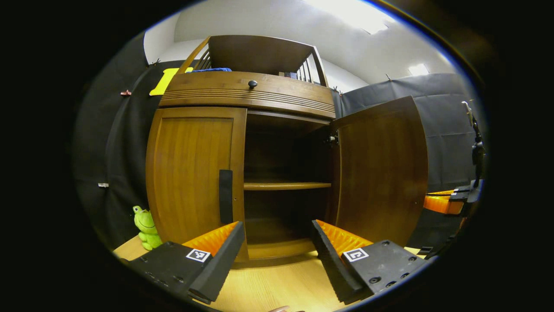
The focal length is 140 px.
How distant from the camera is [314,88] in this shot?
42.4 cm

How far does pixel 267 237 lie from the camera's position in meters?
0.51

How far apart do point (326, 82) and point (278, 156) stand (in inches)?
19.33

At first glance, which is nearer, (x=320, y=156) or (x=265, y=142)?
(x=320, y=156)

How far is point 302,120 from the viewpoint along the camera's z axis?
41.5 centimetres

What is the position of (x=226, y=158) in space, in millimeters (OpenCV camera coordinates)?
(-125, 4, 334)

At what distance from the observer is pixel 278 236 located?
0.52 metres

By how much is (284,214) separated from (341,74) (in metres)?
2.37

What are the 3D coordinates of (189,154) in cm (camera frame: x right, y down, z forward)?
(-22.0, -0.7, 30.5)

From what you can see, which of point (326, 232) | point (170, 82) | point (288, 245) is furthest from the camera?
point (288, 245)

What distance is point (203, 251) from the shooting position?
0.237ft

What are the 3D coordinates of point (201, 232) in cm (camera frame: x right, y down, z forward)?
(-20.5, 23.7, 29.0)

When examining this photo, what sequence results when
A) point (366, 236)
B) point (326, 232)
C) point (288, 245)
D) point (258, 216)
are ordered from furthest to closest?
point (258, 216), point (288, 245), point (366, 236), point (326, 232)

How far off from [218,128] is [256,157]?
0.41m

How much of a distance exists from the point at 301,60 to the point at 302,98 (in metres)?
0.53

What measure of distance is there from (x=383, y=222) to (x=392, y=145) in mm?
199

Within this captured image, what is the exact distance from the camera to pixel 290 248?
1.375ft

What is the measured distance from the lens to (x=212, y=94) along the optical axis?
0.33 meters

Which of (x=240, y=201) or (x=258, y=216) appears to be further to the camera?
(x=258, y=216)

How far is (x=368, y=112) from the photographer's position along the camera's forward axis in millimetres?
282

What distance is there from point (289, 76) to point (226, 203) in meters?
0.79

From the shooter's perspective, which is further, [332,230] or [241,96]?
[241,96]

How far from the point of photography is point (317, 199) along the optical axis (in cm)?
49.5
